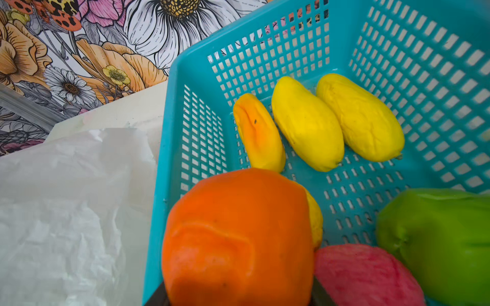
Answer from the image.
- If you nudge a selection box from the green fruit seen at column 437, row 244 to the long yellow fruits on this image using arrow keys, do you press right or left?
A) left B) right
- A) left
- Suppose someone exchanges the positions of the green fruit seen at column 437, row 244 and the long yellow fruits; where would the green fruit seen at column 437, row 244 sit relative to the long yellow fruits in the photo, left or right?
A) left B) right
- A) left
